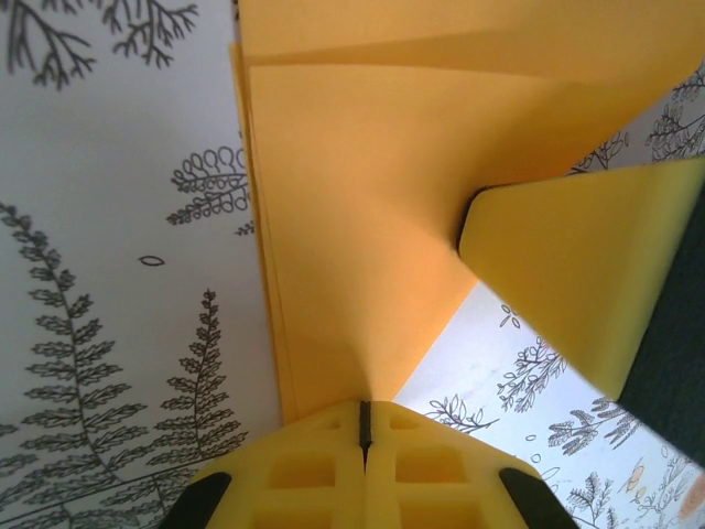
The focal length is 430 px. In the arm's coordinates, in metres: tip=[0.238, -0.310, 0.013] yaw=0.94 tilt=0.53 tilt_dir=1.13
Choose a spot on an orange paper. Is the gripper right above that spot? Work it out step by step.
Orange paper: pixel (362, 198)
Going straight down, the gripper lands at: (360, 418)
Gap right in the image ≈ 0.001 m
Gap up in the image ≈ 0.050 m
Image right, in the arm's axes = (cos(yaw), sin(yaw)) = (cos(0.94), sin(0.94)) = (0.590, 0.808)
Image up, in the arm's axes = (-sin(yaw), cos(yaw)) = (-0.808, 0.590)
Move = gap right * image right + gap up * image up = 0.001 * (0.590, 0.808) + 0.050 * (-0.808, 0.590) = (-0.040, 0.030) m
Target = tip + move = (0.238, -0.310) + (-0.040, 0.030) = (0.198, -0.280) m
Length of the move = sqrt((-0.040)^2 + 0.030^2) = 0.050 m
Lined up (within 0.02 m)? 0.050 >= 0.02, so no
